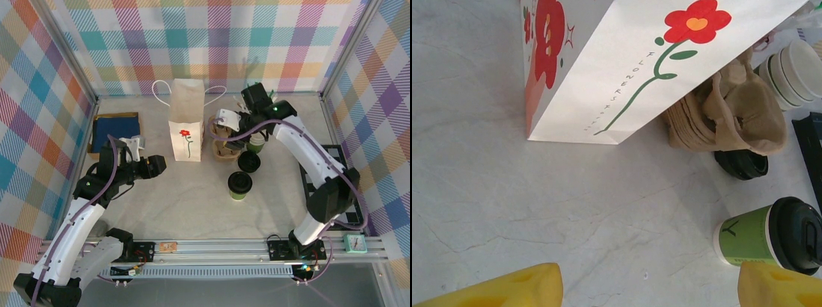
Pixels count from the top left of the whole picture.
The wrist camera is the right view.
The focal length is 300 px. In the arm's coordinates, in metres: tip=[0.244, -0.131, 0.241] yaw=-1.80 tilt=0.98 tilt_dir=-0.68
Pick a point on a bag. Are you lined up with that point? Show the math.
Bag: at (599, 54)
Spot straight below the gripper: (516, 284)
Gap right in the image ≈ 0.001 m
Gap up in the image ≈ 0.139 m
Image right, in the arm's axes = (cos(yaw), sin(yaw)) = (cos(-1.80), sin(-1.80)) = (-0.227, -0.974)
Image up, in the arm's axes = (-sin(yaw), cos(yaw)) = (0.974, -0.227)
Move = gap right × image right + gap up × image up = 0.001 × (-0.227, -0.974) + 0.139 × (0.974, -0.227) = (0.135, -0.033) m
Goal = tip + move = (0.244, -0.131) + (0.135, -0.033) = (0.379, -0.164) m
Length of the move = √(0.135² + (-0.033)²) = 0.139 m
Lined up (within 0.02 m)? 0.139 ≥ 0.02, so no
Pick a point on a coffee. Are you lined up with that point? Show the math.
Coffee: at (775, 237)
Spot straight below the gripper: (516, 284)
Gap right in the image ≈ 0.233 m
Gap up in the image ≈ 0.045 m
Image right, in the arm's axes = (cos(yaw), sin(yaw)) = (cos(-1.80), sin(-1.80)) = (-0.227, -0.974)
Image up, in the arm's axes = (-sin(yaw), cos(yaw)) = (0.974, -0.227)
Move = gap right × image right + gap up × image up = 0.233 × (-0.227, -0.974) + 0.045 × (0.974, -0.227) = (-0.009, -0.237) m
Goal = tip + move = (0.244, -0.131) + (-0.009, -0.237) = (0.235, -0.368) m
Length of the move = √((-0.009)² + (-0.237)²) = 0.237 m
Lined up (within 0.02 m)? 0.237 ≥ 0.02, so no
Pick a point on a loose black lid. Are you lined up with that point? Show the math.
Loose black lid: at (741, 164)
Spot straight below the gripper: (516, 284)
Gap right in the image ≈ 0.268 m
Gap up in the image ≈ 0.158 m
Image right, in the arm's axes = (cos(yaw), sin(yaw)) = (cos(-1.80), sin(-1.80)) = (-0.227, -0.974)
Image up, in the arm's axes = (-sin(yaw), cos(yaw)) = (0.974, -0.227)
Move = gap right × image right + gap up × image up = 0.268 × (-0.227, -0.974) + 0.158 × (0.974, -0.227) = (0.093, -0.297) m
Goal = tip + move = (0.244, -0.131) + (0.093, -0.297) = (0.337, -0.428) m
Length of the move = √(0.093² + (-0.297)²) = 0.311 m
Lined up (within 0.02 m)? 0.311 ≥ 0.02, so no
